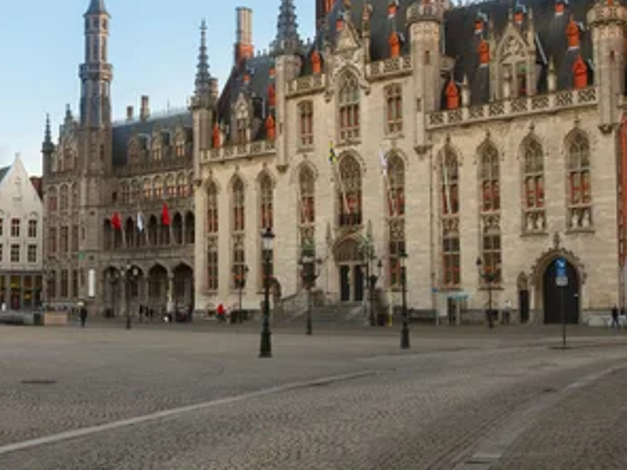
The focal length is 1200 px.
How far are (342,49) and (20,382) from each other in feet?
187

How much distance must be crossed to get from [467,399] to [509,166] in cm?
4895

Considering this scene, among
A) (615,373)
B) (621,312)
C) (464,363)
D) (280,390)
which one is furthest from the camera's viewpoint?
(621,312)

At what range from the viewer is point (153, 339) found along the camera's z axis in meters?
48.2

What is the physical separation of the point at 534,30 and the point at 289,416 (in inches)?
2171

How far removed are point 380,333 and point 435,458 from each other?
4391 centimetres

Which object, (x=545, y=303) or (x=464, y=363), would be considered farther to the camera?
(x=545, y=303)

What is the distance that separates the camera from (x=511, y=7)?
237ft

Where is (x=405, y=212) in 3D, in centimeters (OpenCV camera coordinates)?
(557, -138, 7403)

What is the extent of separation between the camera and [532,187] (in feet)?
224

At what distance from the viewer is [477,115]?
230 feet

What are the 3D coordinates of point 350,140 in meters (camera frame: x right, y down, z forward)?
(2.36, -6.05, 77.39)

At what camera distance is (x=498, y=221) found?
6943 centimetres

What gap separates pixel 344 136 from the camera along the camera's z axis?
7790cm

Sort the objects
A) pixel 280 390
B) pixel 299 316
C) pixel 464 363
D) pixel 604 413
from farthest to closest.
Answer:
pixel 299 316 > pixel 464 363 > pixel 280 390 > pixel 604 413

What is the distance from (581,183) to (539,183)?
2.67m

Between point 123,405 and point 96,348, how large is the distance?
68.4 feet

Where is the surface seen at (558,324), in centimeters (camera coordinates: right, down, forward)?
(1286, 470, 6555)

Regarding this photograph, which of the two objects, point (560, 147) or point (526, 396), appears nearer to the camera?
point (526, 396)

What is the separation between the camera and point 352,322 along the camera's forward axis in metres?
72.4

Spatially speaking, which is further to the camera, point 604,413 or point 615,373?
point 615,373

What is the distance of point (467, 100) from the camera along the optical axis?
234 ft

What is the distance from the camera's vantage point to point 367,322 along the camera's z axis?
70950 mm
